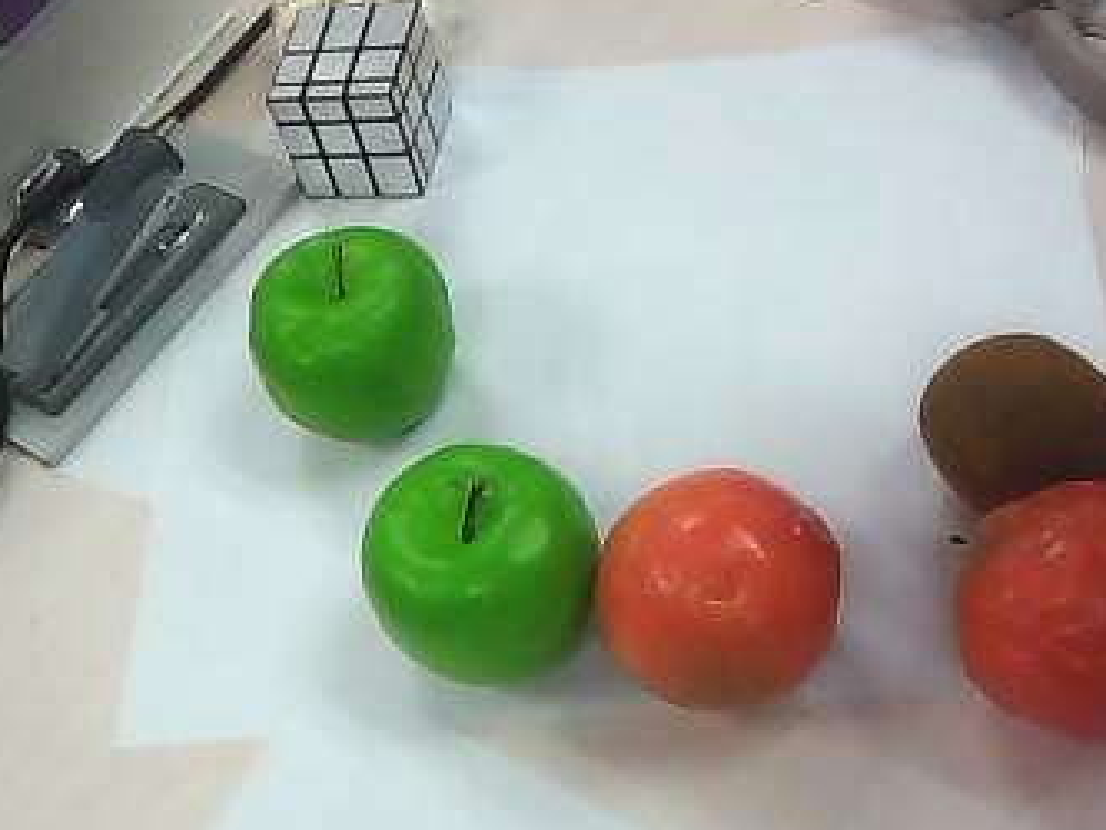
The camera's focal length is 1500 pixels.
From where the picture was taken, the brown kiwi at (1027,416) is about 48.0 cm away.
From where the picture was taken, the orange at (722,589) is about 45.1 cm away.
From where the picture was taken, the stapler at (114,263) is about 65.4 cm away.
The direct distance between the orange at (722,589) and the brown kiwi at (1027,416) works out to 12.0 cm.
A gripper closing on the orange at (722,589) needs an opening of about 7.5 cm.
